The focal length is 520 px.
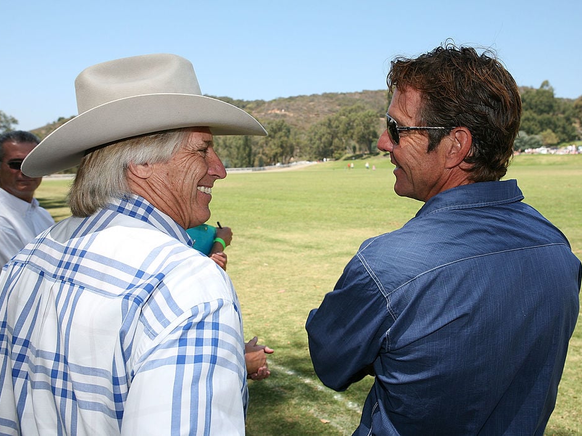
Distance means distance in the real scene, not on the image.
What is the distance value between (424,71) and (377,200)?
23881 mm

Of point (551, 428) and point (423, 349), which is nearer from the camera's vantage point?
point (423, 349)

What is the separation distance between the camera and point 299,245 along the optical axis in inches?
548

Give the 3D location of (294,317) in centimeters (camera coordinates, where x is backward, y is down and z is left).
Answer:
(-777, 149, -5)

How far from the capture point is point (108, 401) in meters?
1.44

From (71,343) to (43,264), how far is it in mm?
364

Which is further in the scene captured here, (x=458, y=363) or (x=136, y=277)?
(x=458, y=363)

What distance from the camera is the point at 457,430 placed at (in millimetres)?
1901

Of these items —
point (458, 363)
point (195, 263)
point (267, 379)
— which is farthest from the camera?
point (267, 379)

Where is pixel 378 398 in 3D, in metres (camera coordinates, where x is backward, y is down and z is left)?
(-2.03, 0.71, -0.34)

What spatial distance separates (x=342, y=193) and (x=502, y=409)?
1111 inches

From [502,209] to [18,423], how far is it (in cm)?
189

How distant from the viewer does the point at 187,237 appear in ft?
6.19

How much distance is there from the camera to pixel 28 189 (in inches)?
199

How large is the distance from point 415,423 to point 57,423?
1.21m

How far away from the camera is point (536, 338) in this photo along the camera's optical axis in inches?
73.9

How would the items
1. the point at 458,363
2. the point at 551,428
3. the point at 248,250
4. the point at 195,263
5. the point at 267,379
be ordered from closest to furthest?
1. the point at 195,263
2. the point at 458,363
3. the point at 551,428
4. the point at 267,379
5. the point at 248,250

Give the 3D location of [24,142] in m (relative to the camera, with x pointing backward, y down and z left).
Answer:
(-5.11, -0.74, 2.60)

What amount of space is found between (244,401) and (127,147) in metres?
0.97

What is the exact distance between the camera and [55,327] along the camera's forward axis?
5.18ft

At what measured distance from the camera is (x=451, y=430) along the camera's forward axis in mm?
1899

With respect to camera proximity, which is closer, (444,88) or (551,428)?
(444,88)

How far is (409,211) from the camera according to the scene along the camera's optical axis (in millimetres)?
20661
